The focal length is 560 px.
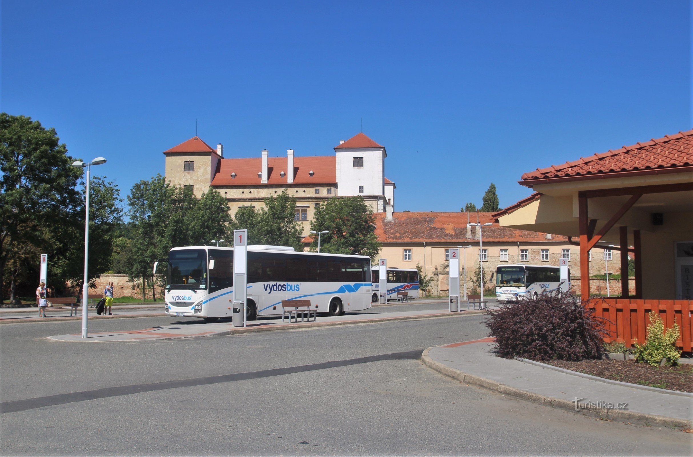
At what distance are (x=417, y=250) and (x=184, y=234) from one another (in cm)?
2821

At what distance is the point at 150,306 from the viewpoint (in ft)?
148

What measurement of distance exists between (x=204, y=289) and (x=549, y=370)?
14716 mm

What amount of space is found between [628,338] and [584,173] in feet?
10.9

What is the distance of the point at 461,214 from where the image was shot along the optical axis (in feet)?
248

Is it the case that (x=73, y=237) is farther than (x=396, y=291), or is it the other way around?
(x=396, y=291)

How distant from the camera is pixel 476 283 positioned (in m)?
68.0

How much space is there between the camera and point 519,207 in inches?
585

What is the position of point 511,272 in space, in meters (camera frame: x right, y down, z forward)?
(12.72, 3.40, 43.47)

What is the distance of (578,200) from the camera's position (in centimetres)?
1181

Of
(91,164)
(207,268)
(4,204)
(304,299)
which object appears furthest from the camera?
(4,204)

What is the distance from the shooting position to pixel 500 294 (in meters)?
43.7

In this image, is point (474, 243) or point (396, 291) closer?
point (396, 291)

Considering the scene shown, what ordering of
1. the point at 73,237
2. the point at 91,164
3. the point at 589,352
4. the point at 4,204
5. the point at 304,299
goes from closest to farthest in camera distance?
the point at 589,352 < the point at 91,164 < the point at 304,299 < the point at 4,204 < the point at 73,237

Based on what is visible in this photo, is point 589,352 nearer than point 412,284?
Yes

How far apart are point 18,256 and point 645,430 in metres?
52.6

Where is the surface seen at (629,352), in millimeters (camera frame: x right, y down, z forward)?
(5387, 2365, 10742)

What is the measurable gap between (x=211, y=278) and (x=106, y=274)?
52298 millimetres

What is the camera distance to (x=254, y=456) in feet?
17.3

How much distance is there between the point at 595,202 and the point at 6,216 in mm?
39439

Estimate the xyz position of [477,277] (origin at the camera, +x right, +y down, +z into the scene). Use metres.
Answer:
(15.75, 5.85, 67.88)

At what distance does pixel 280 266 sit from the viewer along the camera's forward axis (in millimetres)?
24641

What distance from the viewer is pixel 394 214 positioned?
254ft
